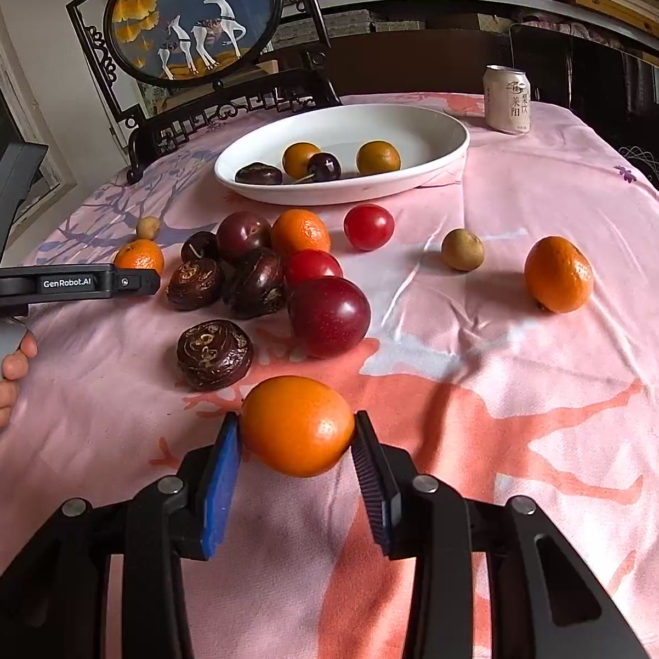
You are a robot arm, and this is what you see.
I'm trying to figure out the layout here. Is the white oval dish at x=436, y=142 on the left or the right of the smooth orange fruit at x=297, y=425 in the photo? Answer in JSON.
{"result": "right"}
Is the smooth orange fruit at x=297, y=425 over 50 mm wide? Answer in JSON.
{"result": false}
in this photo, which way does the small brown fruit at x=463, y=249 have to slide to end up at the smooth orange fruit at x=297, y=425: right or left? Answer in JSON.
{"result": "left"}
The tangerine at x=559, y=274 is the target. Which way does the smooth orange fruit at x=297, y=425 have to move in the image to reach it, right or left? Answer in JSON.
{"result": "right"}
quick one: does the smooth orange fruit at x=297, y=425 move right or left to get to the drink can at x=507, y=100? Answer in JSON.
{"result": "right"}
